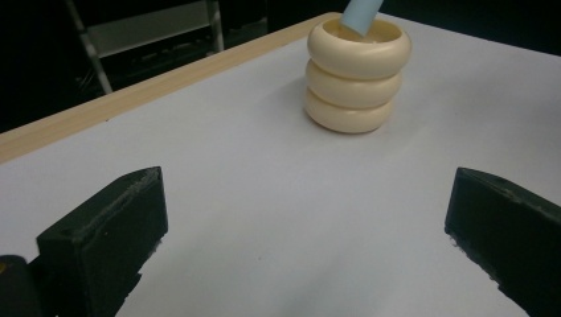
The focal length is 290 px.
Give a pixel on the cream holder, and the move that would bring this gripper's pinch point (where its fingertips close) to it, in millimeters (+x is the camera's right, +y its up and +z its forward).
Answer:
[357, 74], offset (63, 86, 154)

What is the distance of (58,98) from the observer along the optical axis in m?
1.26

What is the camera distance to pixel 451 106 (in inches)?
14.52

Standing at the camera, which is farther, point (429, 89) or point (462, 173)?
point (429, 89)

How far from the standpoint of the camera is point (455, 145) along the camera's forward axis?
0.31m

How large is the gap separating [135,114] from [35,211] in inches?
5.75

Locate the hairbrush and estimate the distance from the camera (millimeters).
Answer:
(360, 15), 277 millimeters

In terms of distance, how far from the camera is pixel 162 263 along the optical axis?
0.684ft

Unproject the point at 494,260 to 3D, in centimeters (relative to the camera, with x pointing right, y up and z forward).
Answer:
(5.6, -2.7, 7.4)

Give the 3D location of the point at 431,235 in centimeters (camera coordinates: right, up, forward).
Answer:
(12.2, -6.2, 23.0)

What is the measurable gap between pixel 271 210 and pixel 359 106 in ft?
0.45

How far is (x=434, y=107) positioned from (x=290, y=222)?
25.8 centimetres

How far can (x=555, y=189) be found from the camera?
10.65 inches

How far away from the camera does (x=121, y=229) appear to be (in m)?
0.07

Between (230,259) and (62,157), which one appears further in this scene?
(62,157)

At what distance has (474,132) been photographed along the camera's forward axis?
0.33 meters

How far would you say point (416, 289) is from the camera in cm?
19.9

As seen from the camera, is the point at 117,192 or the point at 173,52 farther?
the point at 173,52

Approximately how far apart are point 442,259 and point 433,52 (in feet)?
1.31
